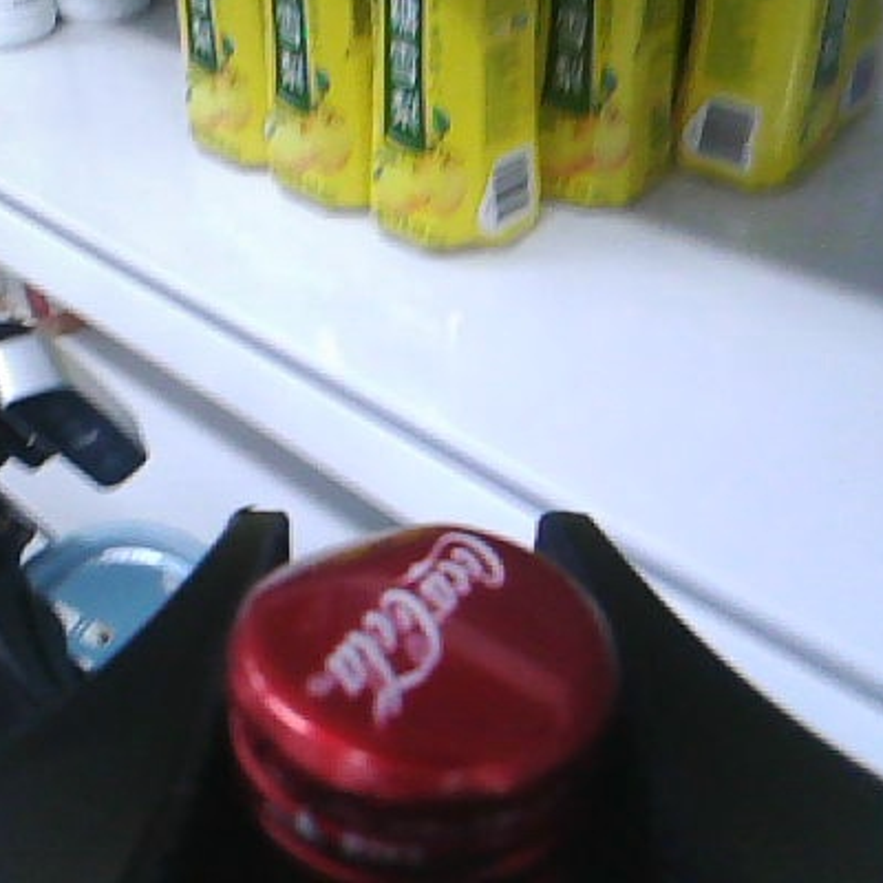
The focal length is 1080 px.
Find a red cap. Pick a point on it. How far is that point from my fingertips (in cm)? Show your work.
Where the fingertips would meet: at (416, 588), depth: about 12.0 cm
Red cap: at (422, 674), depth: about 7.6 cm
Ahead = object depth - fingertip depth = 7.6 - 12.0 = -4.4 cm
Right of the fingertips: about 0.0 cm
Down from the fingertips: about -0.5 cm
Distance = sqrt(ahead^2 + right^2 + down^2) = sqrt((-4.4)^2 + 0.0^2 + (-0.5)^2) = 4.4 cm
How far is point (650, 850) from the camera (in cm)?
6.0
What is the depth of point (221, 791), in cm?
6.8
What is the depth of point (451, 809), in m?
0.067
